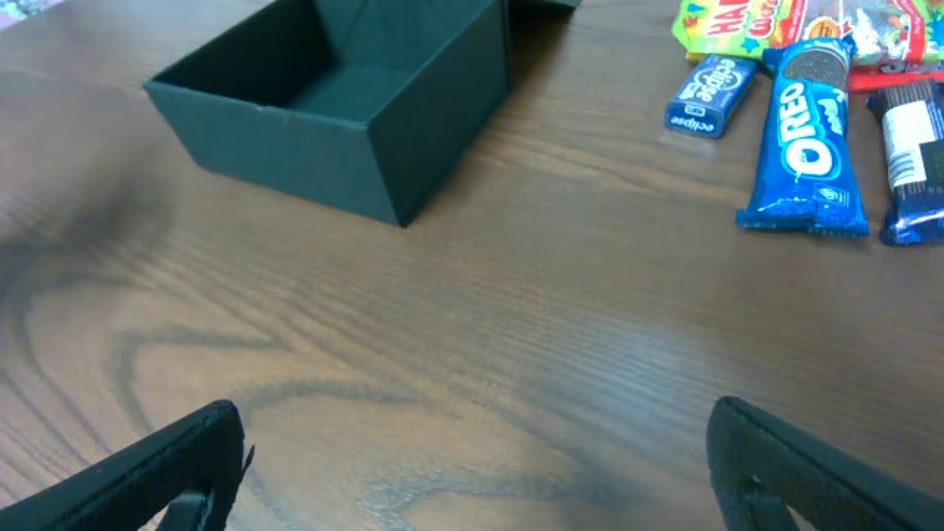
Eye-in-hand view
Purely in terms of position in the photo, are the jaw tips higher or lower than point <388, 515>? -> higher
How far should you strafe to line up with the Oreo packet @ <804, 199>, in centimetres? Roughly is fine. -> 17 centimetres to the right
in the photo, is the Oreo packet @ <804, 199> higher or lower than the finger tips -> higher
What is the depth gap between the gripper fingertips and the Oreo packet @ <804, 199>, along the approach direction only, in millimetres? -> 166 millimetres
